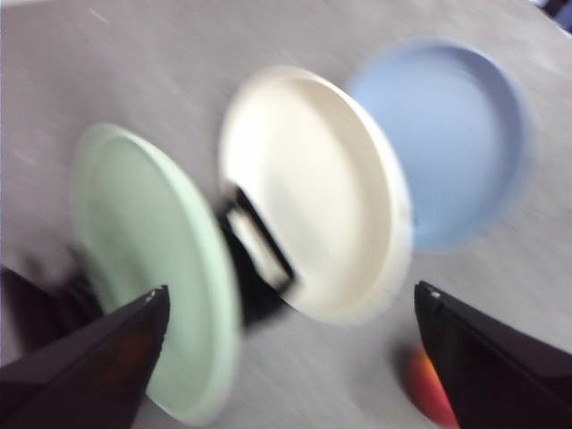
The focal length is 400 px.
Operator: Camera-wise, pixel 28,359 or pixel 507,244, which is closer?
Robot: pixel 28,359
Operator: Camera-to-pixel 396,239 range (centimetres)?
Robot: 27.3 cm
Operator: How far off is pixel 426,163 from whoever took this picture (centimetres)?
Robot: 41.6 cm
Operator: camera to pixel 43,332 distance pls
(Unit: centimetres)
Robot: 30.1 cm
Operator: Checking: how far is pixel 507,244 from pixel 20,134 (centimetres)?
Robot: 57.2 cm
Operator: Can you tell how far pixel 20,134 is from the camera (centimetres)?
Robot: 43.3 cm
